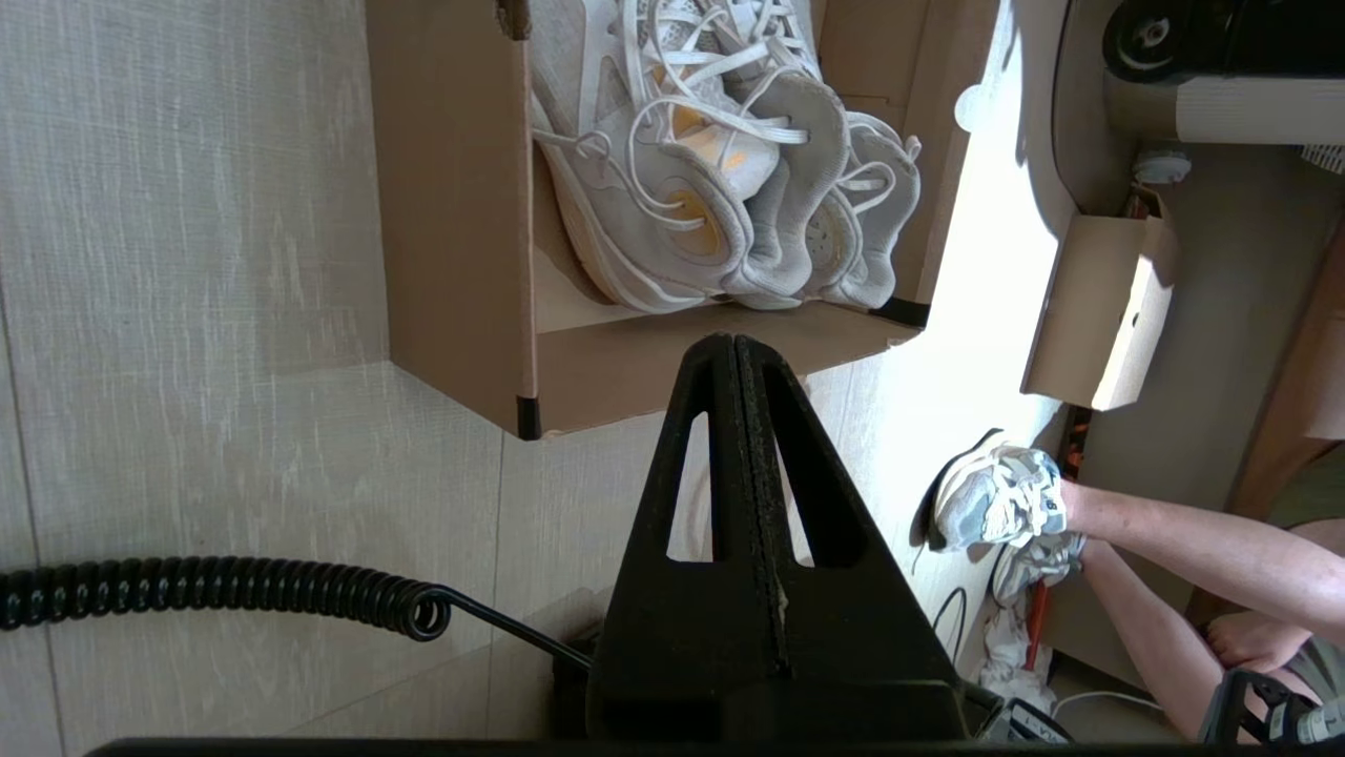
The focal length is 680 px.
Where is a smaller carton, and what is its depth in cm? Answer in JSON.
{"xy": [1104, 306], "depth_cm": 92.9}
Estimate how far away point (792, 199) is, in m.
0.320
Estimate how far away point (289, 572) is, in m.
0.258
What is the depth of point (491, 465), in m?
0.352
